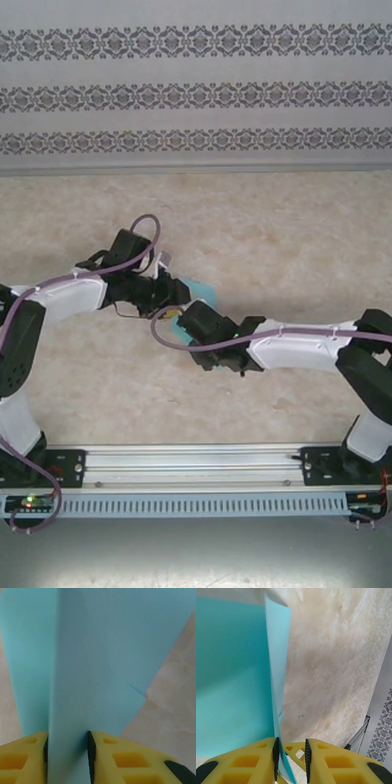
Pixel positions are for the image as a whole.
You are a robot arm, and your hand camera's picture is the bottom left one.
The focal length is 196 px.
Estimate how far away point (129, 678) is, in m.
0.11
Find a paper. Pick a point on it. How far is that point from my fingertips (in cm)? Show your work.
Where the fingertips would meet: pixel (70, 741), depth ≈ 9.3 cm
Paper: pixel (109, 620), depth ≈ 11.1 cm
Forward = object depth − fingertip depth = 11.1 − 9.3 = 1.8 cm
Right of the fingertips ≈ 2.2 cm
Down from the fingertips ≈ -6.2 cm
Straight-line distance = √(forward² + right² + down²) = √(1.8² + 2.2² + (-6.2)²) = 6.8 cm
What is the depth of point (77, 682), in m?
0.11
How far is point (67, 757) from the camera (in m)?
0.09
